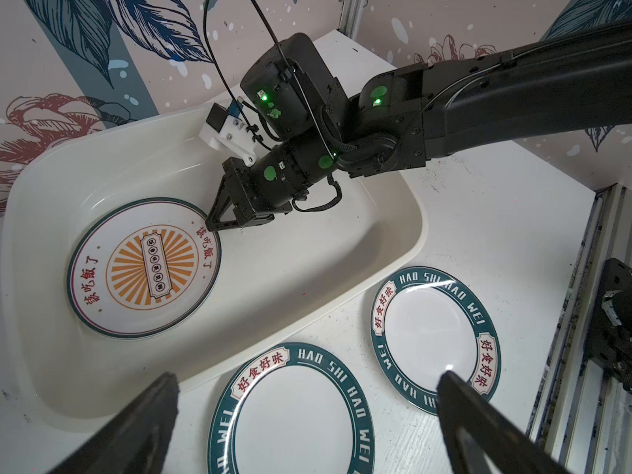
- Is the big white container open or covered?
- The white container is open at the top.
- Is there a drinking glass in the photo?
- No, there isn't.
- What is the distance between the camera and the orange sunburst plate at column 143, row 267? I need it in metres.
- 0.344 m.
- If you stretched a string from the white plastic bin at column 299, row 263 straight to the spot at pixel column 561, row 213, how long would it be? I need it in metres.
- 0.520 m.
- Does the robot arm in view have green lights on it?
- Yes, small green lights are glowing on the arm.
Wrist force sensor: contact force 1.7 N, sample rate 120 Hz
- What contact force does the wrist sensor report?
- 1.7 N
